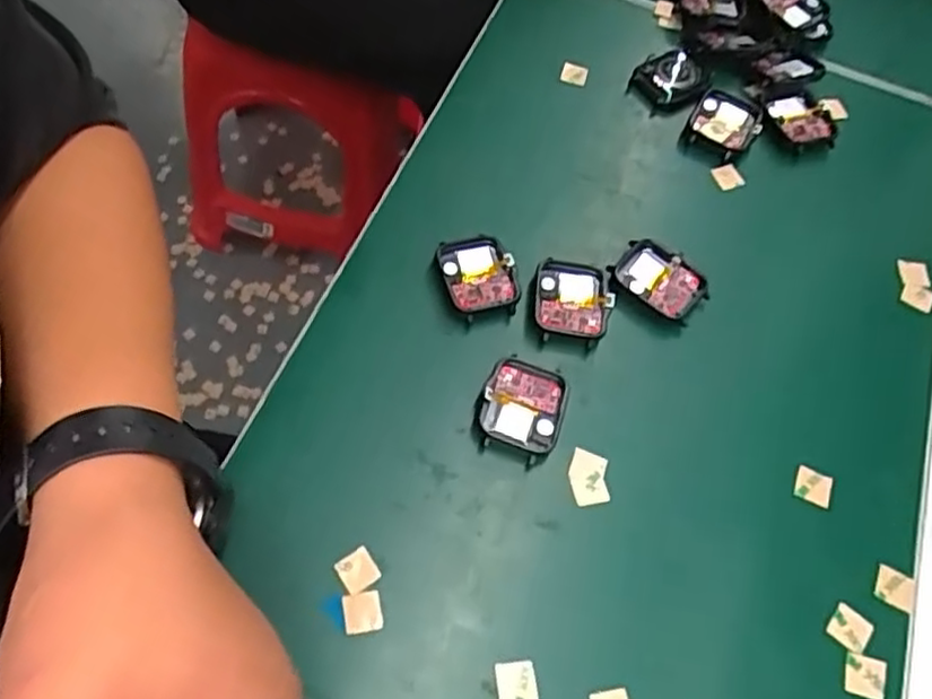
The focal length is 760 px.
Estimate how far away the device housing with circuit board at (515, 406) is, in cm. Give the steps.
Opposite edges: (518, 359), (483, 449)
Physical size ≈ 4.6 cm
Size in the image = √((518 − 483)² + (449 − 359)²) = 97 px
Depth = focal length × physical size ÷ size in the image = 760 × 4.6 ÷ 97 = 36.0 cm
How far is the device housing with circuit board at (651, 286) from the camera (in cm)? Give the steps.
Opposite edges: (621, 256), (702, 302)
Physical size ≈ 4.9 cm
Size in the image = √((702 − 621)² + (302 − 256)²) = 93 px
Depth = focal length × physical size ÷ size in the image = 760 × 4.9 ÷ 93 = 40.0 cm
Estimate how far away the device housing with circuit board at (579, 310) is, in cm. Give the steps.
Opposite edges: (587, 265), (587, 350)
Physical size ≈ 4.4 cm
Size in the image = 350 − 265 = 85 px
Depth = focal length × physical size ÷ size in the image = 760 × 4.4 ÷ 85 = 39.3 cm
